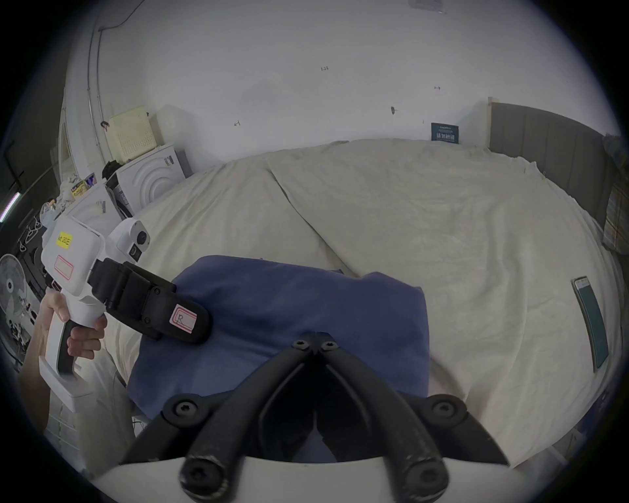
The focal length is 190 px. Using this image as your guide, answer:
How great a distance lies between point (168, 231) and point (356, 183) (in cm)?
48.2

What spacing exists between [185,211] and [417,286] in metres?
0.594

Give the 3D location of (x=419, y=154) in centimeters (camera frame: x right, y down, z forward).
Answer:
(35.0, -32.4, 50.4)

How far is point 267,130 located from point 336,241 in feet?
3.680

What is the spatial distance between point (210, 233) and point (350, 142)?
0.815m

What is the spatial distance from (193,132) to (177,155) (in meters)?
0.328

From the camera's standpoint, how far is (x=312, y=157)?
635mm

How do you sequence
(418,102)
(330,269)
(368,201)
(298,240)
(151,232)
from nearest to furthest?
(330,269) → (298,240) → (368,201) → (151,232) → (418,102)

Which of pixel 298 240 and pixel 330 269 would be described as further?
pixel 298 240

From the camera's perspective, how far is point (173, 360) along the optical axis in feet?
0.390

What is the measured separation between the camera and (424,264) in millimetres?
191

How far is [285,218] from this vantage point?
31.1 cm

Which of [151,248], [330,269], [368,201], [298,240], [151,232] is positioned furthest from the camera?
[151,232]

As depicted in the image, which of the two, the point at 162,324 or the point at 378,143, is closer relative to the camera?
the point at 162,324

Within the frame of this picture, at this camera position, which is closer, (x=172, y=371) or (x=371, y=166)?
(x=172, y=371)

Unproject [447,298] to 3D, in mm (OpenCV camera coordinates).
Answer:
(134, 47, 152)

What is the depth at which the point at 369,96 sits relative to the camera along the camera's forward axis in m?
0.748

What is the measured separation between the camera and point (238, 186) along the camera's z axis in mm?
508

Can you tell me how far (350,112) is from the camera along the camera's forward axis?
836mm

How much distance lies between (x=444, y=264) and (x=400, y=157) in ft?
1.482

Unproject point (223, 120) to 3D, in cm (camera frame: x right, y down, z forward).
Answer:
(-63.6, -91.7, 99.5)

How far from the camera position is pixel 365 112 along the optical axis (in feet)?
2.669

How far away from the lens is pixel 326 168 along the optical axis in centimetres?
48.6
